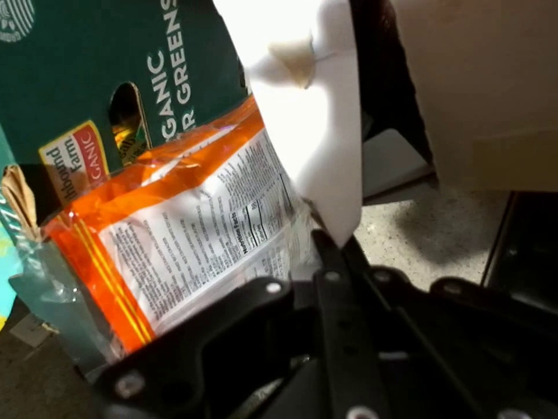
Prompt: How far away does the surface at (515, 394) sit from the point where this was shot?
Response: 7.6 cm

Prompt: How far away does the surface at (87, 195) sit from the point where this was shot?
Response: 30.4 cm

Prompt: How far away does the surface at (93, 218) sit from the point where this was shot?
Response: 29.7 cm

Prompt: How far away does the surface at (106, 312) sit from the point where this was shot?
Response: 32.4 cm

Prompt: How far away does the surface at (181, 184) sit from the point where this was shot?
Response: 33.9 cm

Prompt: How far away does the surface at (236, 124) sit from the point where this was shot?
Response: 39.7 cm

